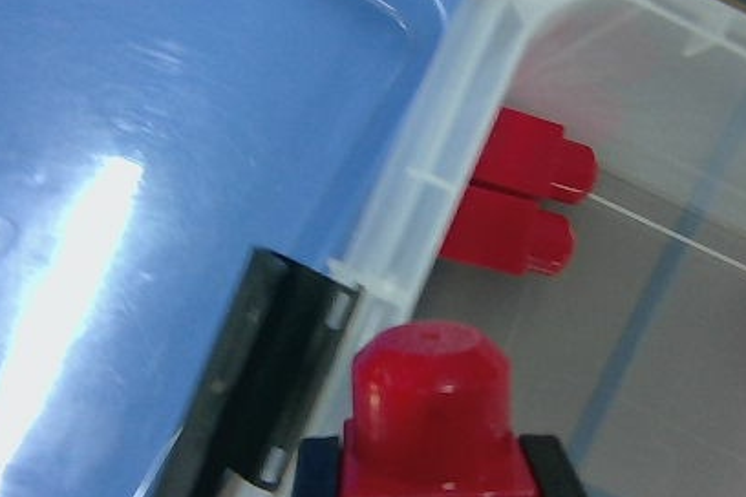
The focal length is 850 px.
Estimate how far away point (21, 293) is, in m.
0.364
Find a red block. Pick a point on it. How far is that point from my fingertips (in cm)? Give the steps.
Where the fingertips would meet: at (428, 487), depth ≈ 16.0 cm
Red block: at (430, 465), depth ≈ 13.9 cm
Ahead = object depth - fingertip depth = 13.9 - 16.0 = -2.1 cm
Right of the fingertips ≈ -0.1 cm
Down from the fingertips ≈ -1.1 cm
Total distance = sqrt(ahead^2 + right^2 + down^2) = sqrt((-2.1)^2 + (-0.1)^2 + (-1.1)^2) = 2.4 cm
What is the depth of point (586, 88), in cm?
31.1
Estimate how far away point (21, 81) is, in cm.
36.1
